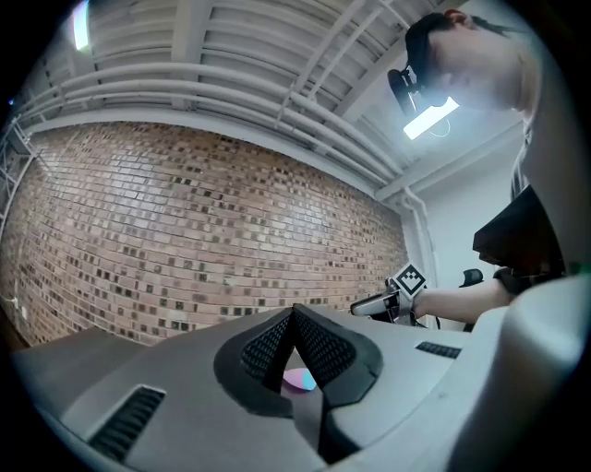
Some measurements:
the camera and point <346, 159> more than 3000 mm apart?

No

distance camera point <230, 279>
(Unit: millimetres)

789 mm

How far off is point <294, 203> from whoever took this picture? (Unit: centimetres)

119.2 cm

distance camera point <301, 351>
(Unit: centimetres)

8.5 cm

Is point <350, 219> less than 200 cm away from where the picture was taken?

Yes

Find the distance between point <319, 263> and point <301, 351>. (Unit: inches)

42.1 in

